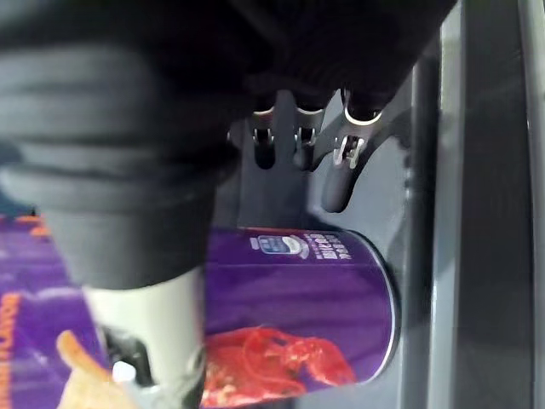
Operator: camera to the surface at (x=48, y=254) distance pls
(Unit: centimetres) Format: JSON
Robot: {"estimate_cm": 8.8}
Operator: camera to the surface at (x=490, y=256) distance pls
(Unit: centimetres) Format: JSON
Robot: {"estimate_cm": 11.6}
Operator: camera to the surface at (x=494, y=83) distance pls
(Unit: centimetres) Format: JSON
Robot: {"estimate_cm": 11.6}
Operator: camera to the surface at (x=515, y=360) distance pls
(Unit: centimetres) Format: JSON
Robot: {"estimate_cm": 11.6}
